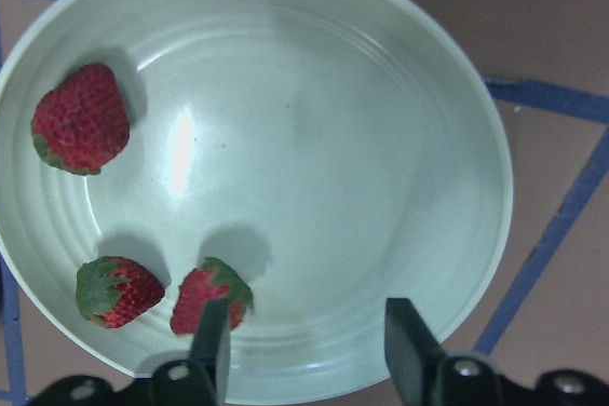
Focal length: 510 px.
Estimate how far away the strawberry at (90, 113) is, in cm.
17.2
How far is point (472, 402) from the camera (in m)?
0.098
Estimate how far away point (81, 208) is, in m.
0.209
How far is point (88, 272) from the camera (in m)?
0.213
